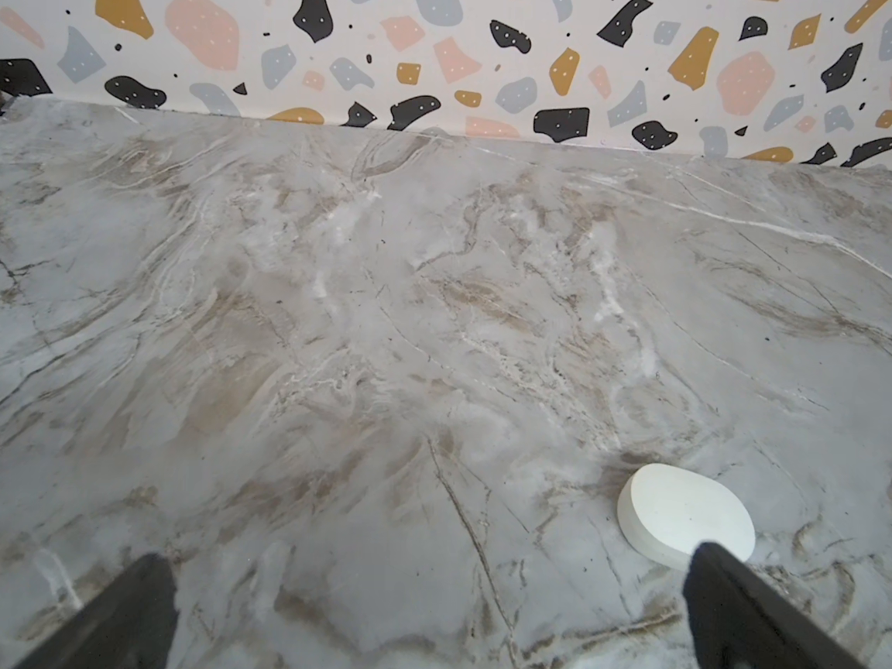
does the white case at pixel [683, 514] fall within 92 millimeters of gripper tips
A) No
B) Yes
A

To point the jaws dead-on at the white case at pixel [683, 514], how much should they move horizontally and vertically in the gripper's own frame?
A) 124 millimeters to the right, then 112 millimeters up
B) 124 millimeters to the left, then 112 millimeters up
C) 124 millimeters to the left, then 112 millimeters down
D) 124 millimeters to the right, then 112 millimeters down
D

